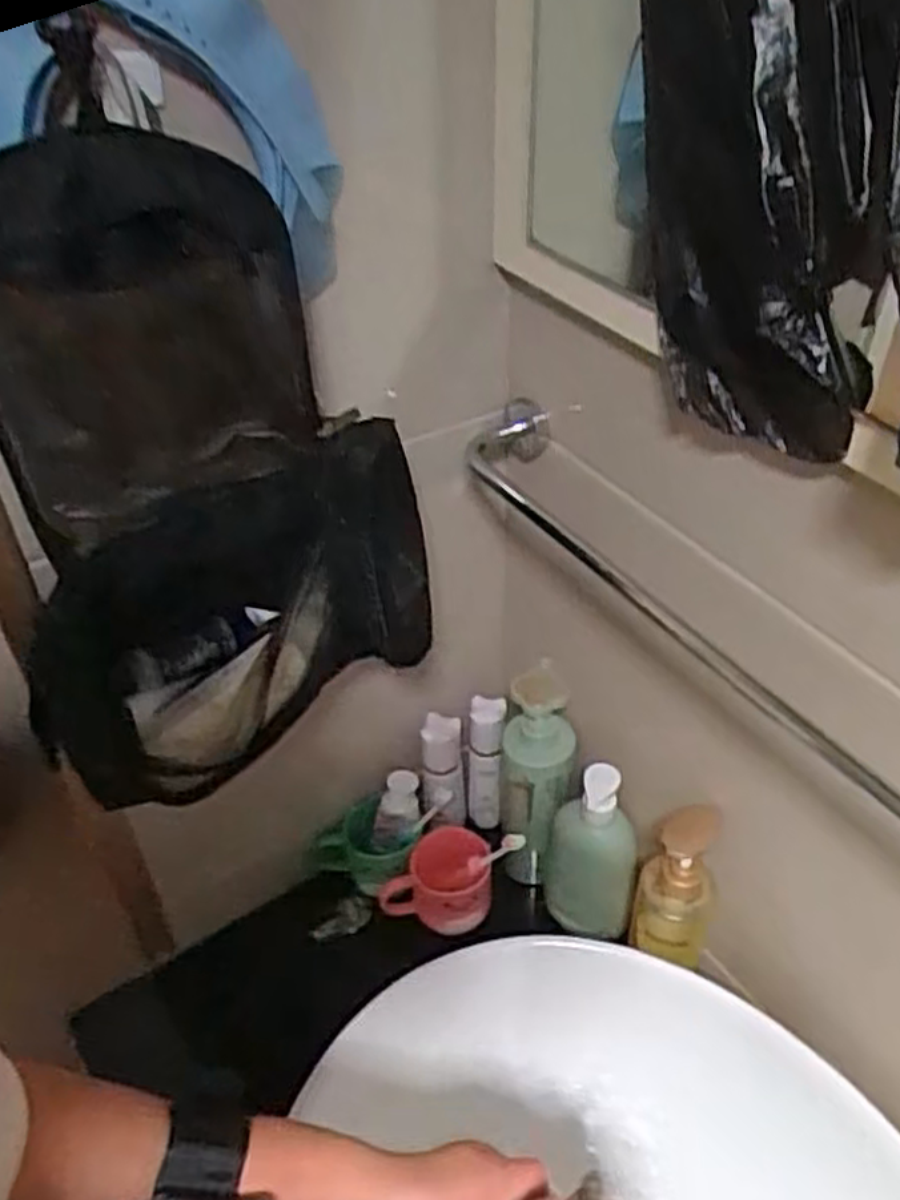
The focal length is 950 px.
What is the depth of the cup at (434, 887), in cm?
89.8
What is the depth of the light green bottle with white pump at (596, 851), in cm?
86.0
